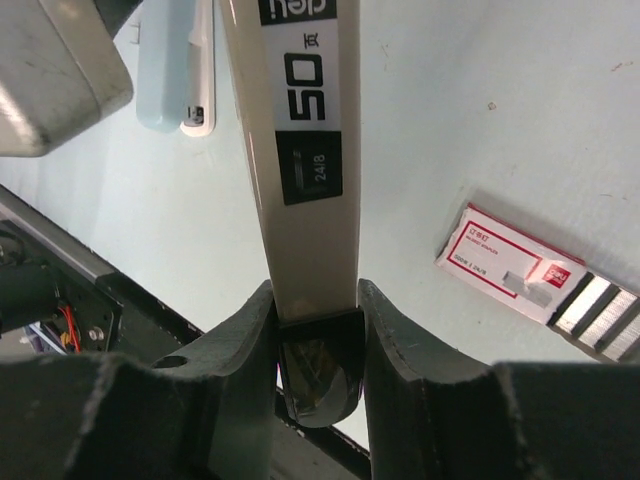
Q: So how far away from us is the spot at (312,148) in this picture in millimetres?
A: 91
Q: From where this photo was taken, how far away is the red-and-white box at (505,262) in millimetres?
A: 211
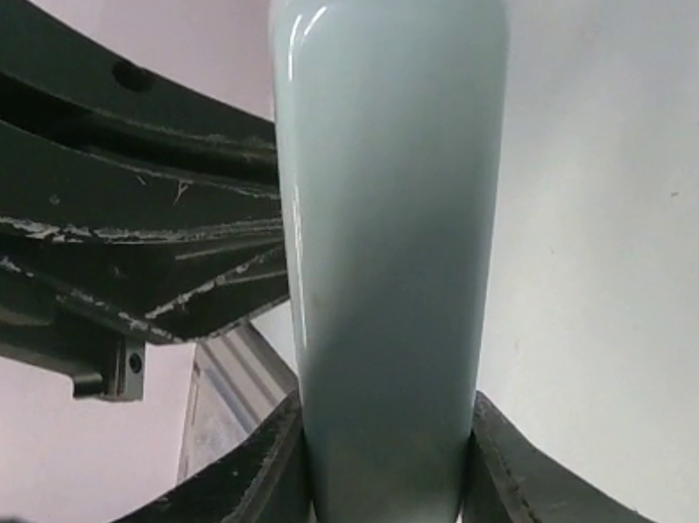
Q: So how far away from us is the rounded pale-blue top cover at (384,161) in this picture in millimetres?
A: 92
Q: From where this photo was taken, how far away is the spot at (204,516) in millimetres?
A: 78
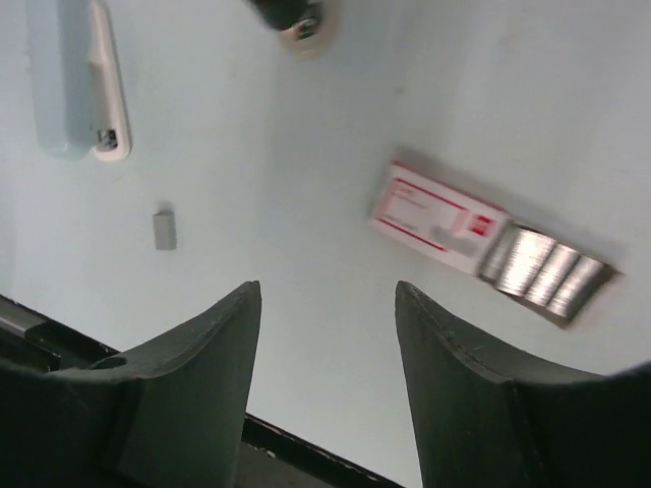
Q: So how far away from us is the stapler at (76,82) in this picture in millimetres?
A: 245
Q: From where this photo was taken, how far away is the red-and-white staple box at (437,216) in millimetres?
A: 214
